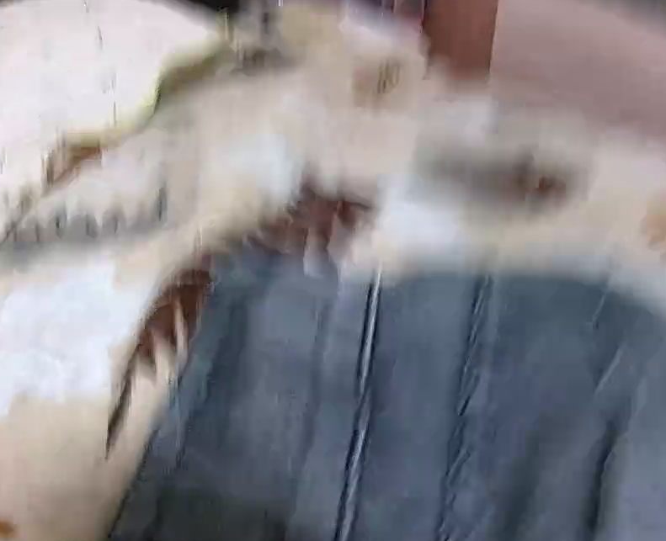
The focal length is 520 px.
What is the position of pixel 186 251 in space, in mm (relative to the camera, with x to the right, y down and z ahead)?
(-64, -10, 222)

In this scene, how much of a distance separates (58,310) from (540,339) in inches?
7.93

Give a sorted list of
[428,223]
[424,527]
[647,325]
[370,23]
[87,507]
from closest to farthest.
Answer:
[424,527]
[87,507]
[647,325]
[428,223]
[370,23]

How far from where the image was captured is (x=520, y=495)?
4.88 inches

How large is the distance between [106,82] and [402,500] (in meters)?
0.424

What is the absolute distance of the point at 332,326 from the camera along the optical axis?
0.168 metres

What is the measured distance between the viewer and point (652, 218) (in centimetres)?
34.8

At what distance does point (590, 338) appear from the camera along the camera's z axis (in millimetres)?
165

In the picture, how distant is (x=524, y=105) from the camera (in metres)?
0.529

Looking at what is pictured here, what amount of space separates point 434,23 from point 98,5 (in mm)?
408

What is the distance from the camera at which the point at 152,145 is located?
14.72 inches

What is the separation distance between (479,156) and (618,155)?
177mm

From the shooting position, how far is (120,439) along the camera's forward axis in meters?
0.158

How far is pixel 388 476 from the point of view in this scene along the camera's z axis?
13.1 cm

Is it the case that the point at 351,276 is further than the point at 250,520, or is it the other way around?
the point at 351,276

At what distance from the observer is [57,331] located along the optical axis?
20.4 centimetres

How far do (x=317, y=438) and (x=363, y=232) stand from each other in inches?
6.35

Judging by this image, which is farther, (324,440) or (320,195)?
(320,195)

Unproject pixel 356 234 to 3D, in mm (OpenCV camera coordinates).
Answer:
(13, -20, 284)

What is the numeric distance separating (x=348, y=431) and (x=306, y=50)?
1.781 ft

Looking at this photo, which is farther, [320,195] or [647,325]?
[320,195]

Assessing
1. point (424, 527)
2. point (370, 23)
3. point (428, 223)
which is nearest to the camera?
point (424, 527)

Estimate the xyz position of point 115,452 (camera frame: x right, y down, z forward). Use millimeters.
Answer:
(-74, 58, 155)
